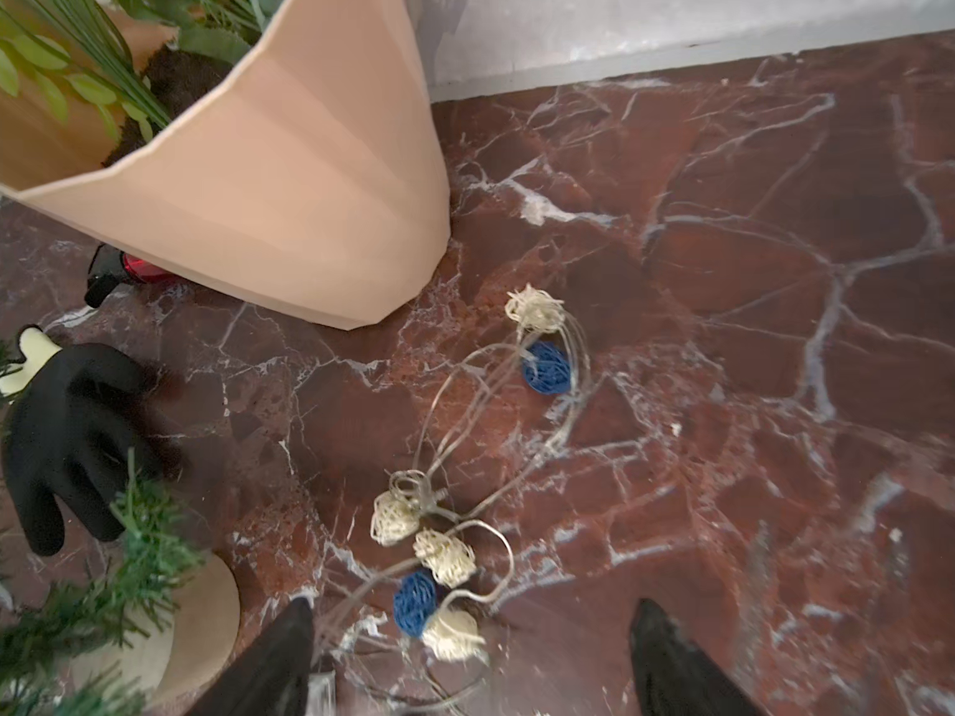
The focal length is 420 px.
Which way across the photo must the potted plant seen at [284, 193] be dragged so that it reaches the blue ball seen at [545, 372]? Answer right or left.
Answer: right
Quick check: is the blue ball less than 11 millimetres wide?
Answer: no
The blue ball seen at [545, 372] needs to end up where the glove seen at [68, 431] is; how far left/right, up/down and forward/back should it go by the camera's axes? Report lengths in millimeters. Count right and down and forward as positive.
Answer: -364, 43, 91
